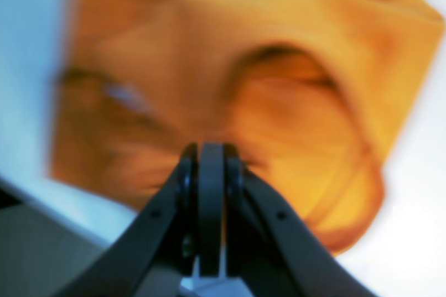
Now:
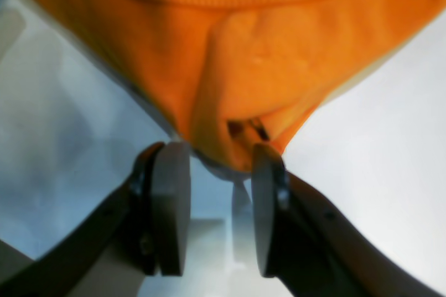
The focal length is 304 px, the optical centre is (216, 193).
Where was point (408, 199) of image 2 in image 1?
[391, 214]
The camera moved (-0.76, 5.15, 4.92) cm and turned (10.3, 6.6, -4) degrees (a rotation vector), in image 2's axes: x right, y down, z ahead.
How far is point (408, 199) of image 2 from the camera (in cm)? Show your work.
In image 1: (391, 214)
Lens distortion: small
Corrected for the turn = (391, 214) rotated by (-10.3, -6.6, 4) degrees = (348, 278)
Shift in y = 278 − 199 = 79 px
Pixels from centre = 278 − 193 = 85 px
Depth = (focal length × move down − pixels from centre × move ahead) / shift = (304 × 5.15 − 85 × 4.92) / 79 = (1565.6 − 418.2) / 79 = 1147.4 / 79 = 14.5 cm
